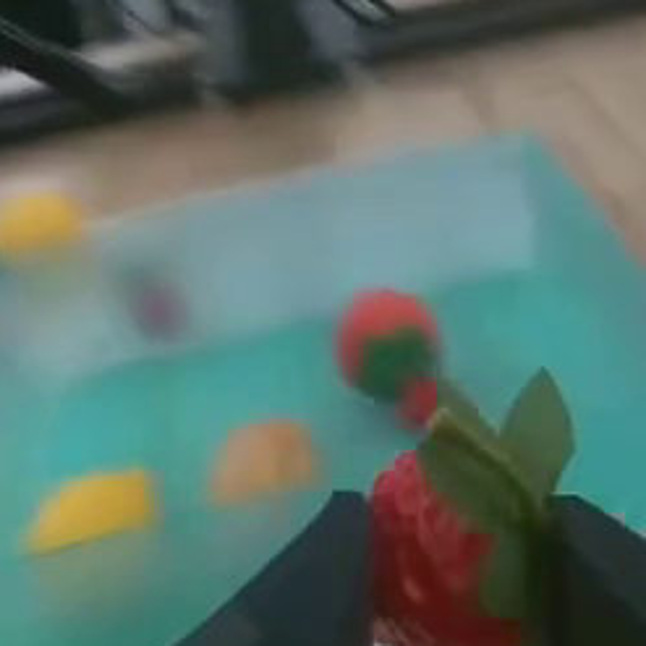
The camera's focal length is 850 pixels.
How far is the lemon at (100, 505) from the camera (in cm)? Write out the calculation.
Real size: about 4.0 cm
Edges: (33, 523), (152, 492)
Apparent size = sqrt((152 - 33)^2 + (523 - 492)^2) = 123 px
Depth = focal length * real size / apparent size = 850 * 4.0 / 123 = 27.6 cm
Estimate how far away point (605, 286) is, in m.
0.321
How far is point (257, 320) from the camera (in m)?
0.413
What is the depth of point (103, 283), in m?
0.390
